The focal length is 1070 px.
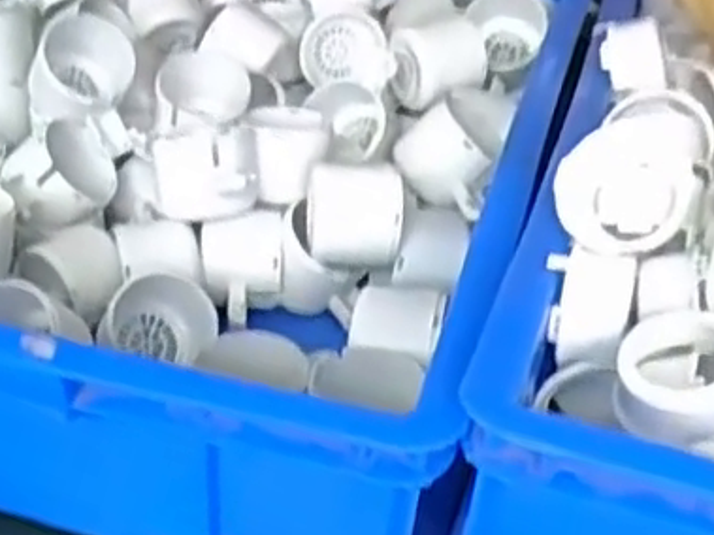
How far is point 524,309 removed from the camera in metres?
0.445

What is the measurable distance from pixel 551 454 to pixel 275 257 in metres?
0.276

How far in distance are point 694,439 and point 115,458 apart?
228 mm

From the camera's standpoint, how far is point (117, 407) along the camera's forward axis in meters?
0.427

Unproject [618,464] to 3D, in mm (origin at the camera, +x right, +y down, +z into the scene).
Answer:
(90, 70, 385)

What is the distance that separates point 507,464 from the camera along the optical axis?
15.44 inches

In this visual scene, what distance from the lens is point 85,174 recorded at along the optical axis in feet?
2.107

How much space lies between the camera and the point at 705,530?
37.9 cm

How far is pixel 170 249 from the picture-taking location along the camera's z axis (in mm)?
620

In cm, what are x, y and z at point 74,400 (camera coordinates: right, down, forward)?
(-11.5, 5.4, 42.4)

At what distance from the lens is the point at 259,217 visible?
0.637m

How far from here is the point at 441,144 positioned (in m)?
0.663

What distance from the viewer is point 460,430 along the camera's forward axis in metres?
0.396

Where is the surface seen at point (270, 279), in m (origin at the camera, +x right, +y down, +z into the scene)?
(-0.052, 0.008, 0.630)

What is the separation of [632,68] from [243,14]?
258 millimetres
